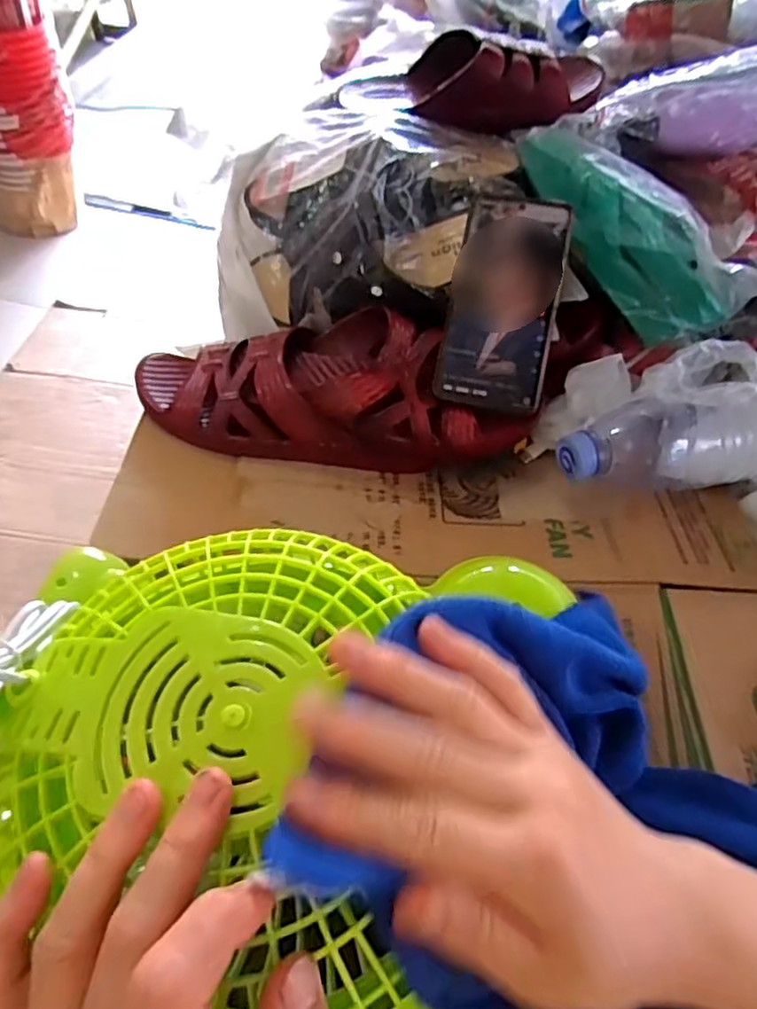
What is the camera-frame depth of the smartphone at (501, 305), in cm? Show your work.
Edge pixels: (521, 200), (483, 410)
Actual size parallel to the image plane ≈ 15.4 cm
Apparent size = √((521 - 483)² + (410 - 200)²) = 213 px
Focal length ≈ 680 px
Distance from the camera = focal length × actual size / apparent size = 680 × 15.4 / 213 = 49.2 cm
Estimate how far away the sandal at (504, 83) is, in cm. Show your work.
Edge pixels: (409, 68), (588, 108)
Actual size parallel to the image plane ≈ 15.4 cm
Apparent size = √((588 - 409)² + (108 - 68)²) = 183 px
Distance from the camera = focal length × actual size / apparent size = 680 × 15.4 / 183 = 57.2 cm
